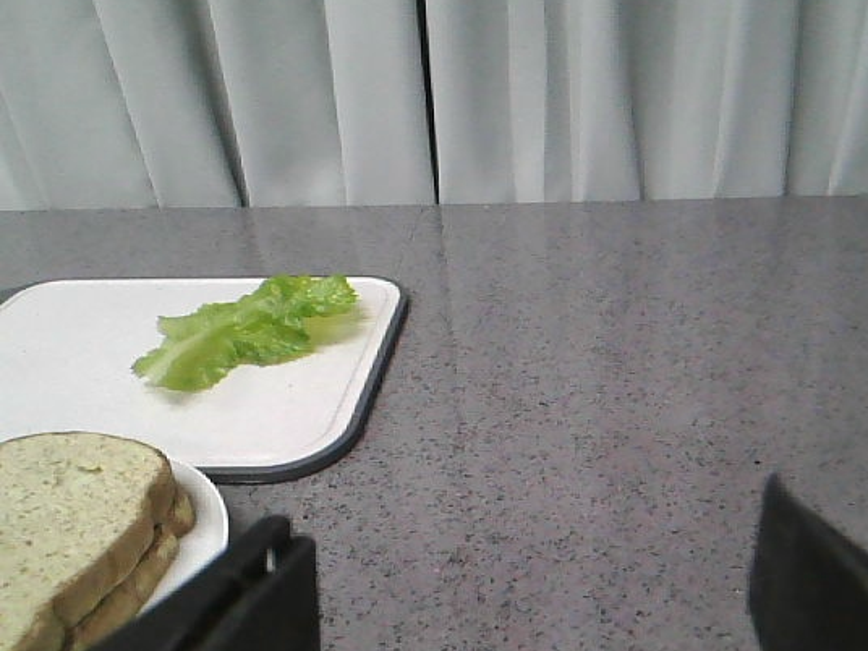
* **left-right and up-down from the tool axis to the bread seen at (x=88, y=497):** Left: 0.191 meters, down: 0.114 meters.
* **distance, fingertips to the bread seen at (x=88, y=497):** 0.305 meters.
